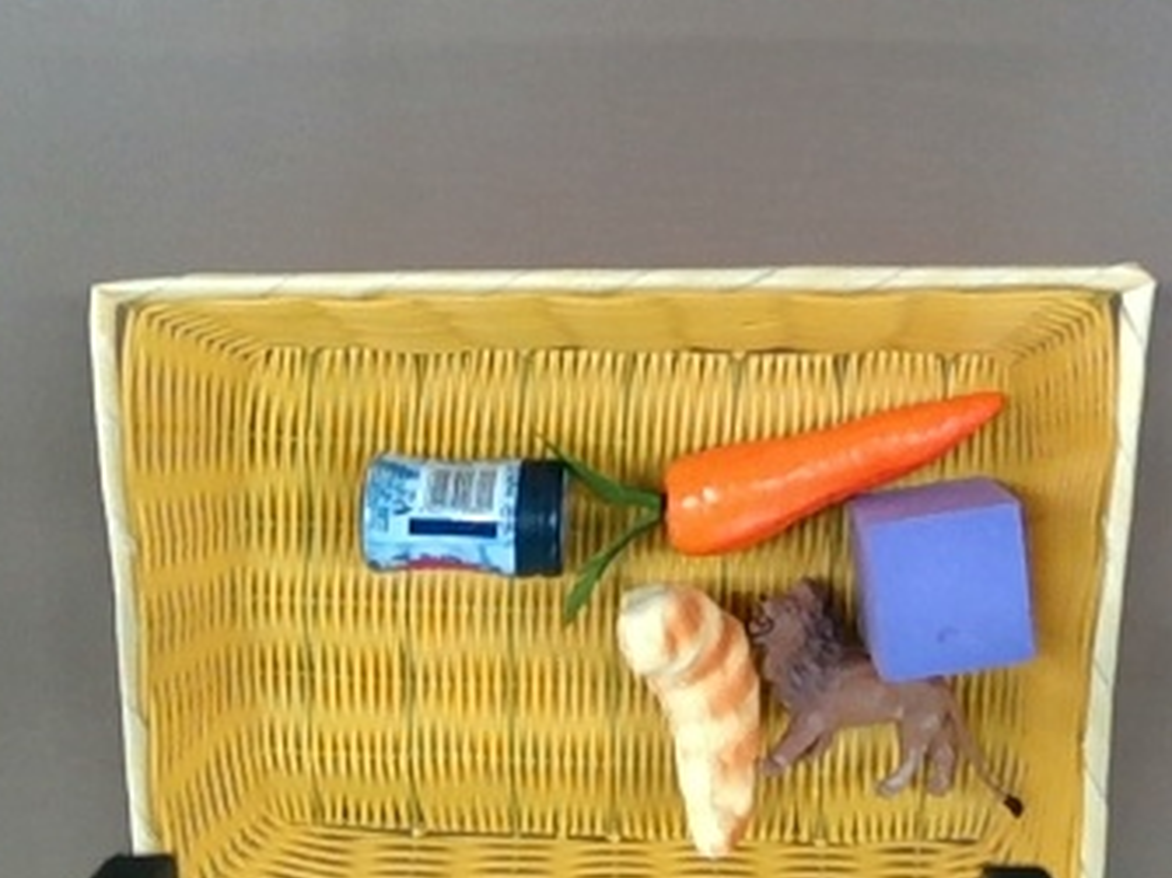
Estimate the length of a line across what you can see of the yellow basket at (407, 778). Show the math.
Actual size ≈ 37.2 cm
Edge pixels: (120, 636), (1114, 636)
Size in pixels = 1114 - 120 = 994 px
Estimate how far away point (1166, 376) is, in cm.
54.0
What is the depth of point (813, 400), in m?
0.538
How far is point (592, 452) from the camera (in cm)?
54.7
